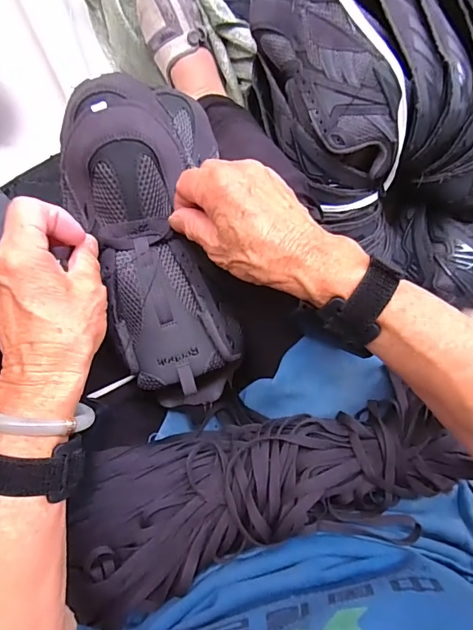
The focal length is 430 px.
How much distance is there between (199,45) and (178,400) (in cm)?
49.6

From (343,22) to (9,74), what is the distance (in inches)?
21.24

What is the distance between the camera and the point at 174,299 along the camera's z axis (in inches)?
13.25

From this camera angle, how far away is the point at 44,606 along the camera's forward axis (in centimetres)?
23.2

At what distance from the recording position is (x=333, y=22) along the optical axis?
0.505 metres

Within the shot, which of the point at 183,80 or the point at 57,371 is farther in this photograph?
the point at 183,80

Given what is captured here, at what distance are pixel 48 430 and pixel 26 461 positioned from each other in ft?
0.066

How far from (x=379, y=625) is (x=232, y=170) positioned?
10.89 inches

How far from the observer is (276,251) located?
10.46 inches

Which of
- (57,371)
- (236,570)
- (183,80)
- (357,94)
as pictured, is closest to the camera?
(57,371)

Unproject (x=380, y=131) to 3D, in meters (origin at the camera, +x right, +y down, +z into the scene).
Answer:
(0.169, -0.212, 0.525)

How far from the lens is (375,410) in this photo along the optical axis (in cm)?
33.8

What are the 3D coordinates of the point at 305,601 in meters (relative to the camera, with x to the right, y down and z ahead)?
(0.045, 0.189, 0.268)

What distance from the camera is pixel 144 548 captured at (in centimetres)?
31.7

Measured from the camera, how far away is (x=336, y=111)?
1.706ft

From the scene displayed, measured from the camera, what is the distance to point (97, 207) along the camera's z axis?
12.96 inches

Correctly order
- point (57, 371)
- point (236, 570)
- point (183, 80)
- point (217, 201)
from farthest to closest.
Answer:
point (183, 80) > point (236, 570) > point (217, 201) > point (57, 371)

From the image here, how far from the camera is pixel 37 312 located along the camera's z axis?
0.243m

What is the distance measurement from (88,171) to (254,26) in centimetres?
35.6

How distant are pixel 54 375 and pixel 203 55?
0.545m

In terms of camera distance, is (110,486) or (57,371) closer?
(57,371)

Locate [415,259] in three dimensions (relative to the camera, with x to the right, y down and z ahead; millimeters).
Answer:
(277, -82, 674)
